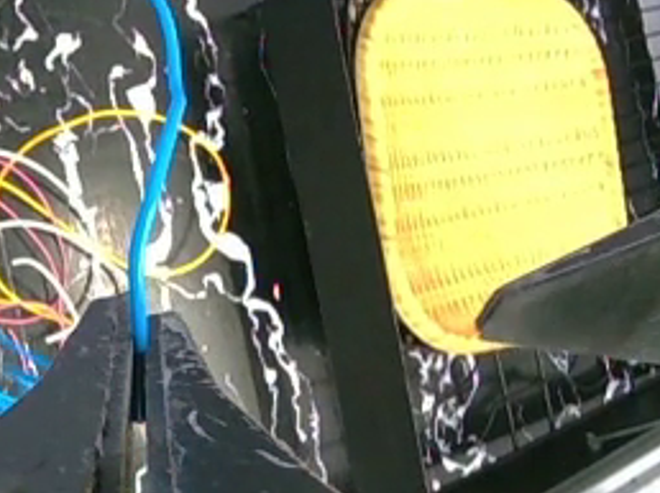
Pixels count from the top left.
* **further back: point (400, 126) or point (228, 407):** Point (400, 126).
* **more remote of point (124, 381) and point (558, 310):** Point (558, 310).
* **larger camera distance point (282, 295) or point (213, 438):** Point (282, 295).
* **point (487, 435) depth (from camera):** 62.5 centimeters.
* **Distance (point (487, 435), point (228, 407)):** 54.2 centimeters.
